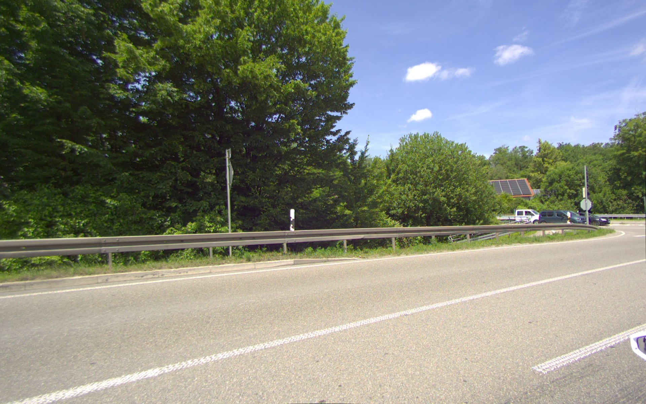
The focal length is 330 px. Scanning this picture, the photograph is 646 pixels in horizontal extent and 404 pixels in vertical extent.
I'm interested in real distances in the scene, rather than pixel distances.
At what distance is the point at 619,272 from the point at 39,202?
1378cm

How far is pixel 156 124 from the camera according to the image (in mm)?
11425

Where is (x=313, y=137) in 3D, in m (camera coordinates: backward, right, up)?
(-11.96, -0.42, 2.30)

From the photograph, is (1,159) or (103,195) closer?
(103,195)

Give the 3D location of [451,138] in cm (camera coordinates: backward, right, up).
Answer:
(-2510, 956, 479)

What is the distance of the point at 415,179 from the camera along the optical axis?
23.6 meters

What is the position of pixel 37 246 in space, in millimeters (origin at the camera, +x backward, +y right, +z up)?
(-6043, -5250, -730)

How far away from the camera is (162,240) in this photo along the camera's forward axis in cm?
722

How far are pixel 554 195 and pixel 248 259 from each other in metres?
71.1

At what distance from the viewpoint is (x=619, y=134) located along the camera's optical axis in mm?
46937

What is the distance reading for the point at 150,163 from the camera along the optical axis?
1073cm

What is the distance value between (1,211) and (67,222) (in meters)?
1.43

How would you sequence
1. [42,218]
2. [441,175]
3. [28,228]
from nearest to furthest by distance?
[28,228], [42,218], [441,175]

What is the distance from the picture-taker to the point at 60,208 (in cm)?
831

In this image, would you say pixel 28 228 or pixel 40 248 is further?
pixel 28 228

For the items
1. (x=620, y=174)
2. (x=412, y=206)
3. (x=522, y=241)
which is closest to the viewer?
(x=522, y=241)

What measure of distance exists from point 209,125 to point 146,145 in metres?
2.11

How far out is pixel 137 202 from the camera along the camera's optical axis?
29.7 feet

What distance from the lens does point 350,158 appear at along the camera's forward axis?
14.8m

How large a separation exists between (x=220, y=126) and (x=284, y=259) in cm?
503

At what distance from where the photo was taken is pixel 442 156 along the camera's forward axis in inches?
931

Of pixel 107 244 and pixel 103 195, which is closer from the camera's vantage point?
pixel 107 244

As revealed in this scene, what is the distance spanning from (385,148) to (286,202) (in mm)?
14648
